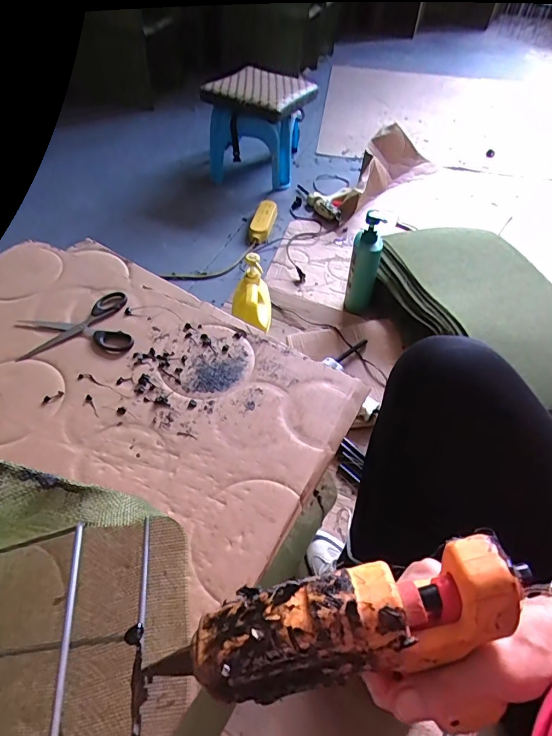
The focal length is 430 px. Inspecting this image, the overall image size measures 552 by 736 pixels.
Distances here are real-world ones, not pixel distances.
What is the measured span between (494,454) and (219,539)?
305mm

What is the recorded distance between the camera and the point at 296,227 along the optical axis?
1.324 metres

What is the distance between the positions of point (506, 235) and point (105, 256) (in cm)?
142.8

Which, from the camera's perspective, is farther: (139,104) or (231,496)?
(139,104)

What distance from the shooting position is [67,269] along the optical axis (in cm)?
62.5

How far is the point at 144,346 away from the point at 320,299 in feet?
2.167

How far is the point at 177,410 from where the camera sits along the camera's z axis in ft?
1.619

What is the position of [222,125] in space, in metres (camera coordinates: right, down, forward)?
(-0.168, -0.764, 1.367)

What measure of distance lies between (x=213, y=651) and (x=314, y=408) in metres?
0.314

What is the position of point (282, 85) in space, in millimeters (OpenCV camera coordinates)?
(19, -868, 1333)

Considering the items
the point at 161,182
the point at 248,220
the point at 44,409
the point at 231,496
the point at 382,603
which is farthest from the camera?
the point at 161,182

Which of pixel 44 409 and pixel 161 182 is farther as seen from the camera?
pixel 161 182

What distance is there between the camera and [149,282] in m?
0.623

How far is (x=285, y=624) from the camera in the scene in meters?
0.203

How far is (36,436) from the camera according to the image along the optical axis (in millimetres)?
462

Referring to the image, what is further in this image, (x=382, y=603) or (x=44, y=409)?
(x=44, y=409)

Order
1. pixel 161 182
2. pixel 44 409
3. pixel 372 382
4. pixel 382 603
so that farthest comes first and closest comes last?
pixel 161 182 → pixel 372 382 → pixel 44 409 → pixel 382 603

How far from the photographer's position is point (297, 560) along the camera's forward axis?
589mm

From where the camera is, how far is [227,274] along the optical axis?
115.6 cm

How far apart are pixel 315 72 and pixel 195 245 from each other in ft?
4.794

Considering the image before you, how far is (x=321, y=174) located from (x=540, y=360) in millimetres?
1014

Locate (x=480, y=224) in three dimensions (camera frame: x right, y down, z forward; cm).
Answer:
(71.1, -49.8, 151.0)

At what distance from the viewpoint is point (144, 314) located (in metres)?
0.581
